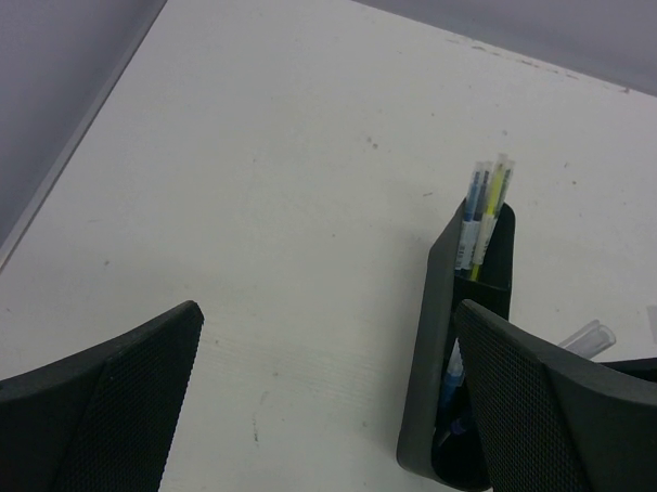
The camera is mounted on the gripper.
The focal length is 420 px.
Relative to the jaws, the side-to-side position of the narrow black plastic organiser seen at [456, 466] is 9.0 cm to the right.
Measured along the approach axis, the fingertips are short of the narrow black plastic organiser by 1.4 cm.
